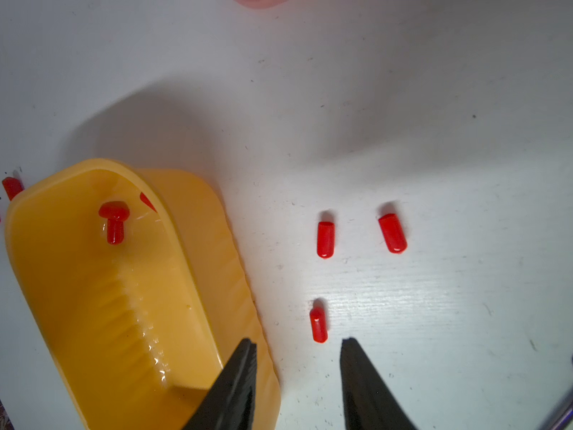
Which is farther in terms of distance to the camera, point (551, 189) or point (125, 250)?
point (125, 250)

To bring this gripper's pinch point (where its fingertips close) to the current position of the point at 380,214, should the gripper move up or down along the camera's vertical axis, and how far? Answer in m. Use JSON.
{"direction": "up", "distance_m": 0.050}

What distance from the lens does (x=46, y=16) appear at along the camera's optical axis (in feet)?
0.694

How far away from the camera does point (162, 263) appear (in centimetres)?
22.5

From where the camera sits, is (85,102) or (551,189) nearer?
(551,189)

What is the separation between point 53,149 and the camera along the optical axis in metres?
0.244

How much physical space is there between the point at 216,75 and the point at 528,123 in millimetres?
190

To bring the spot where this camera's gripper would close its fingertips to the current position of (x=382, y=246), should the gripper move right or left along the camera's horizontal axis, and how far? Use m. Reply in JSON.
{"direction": "right", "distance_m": 0.061}

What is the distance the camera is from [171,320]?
23.7 cm

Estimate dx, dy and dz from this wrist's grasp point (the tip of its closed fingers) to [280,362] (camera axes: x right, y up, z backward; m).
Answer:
(-0.008, -0.068, -0.113)

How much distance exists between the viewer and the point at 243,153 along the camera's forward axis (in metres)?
0.178

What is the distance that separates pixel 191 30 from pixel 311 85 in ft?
0.315

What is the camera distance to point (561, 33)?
0.111 meters

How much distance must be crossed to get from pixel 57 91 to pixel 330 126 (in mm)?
251

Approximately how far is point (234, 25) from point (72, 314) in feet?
0.804

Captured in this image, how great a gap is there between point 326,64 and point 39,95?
0.890ft

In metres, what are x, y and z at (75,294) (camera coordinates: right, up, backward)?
(-0.177, -0.062, -0.210)

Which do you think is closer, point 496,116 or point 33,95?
point 496,116

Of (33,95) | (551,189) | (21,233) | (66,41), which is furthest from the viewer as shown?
(33,95)

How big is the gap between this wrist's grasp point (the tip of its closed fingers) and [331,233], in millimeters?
82

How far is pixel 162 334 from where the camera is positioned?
246 millimetres

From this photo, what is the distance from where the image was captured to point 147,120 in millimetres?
199

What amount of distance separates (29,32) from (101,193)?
0.154 meters

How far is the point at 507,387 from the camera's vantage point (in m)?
0.153

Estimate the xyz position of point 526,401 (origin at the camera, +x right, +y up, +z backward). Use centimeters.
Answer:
(15.7, -11.3, -15.2)

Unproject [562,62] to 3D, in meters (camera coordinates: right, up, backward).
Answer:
(0.136, 0.070, -0.113)

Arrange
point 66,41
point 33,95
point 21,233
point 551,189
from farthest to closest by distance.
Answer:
point 33,95 → point 66,41 → point 21,233 → point 551,189
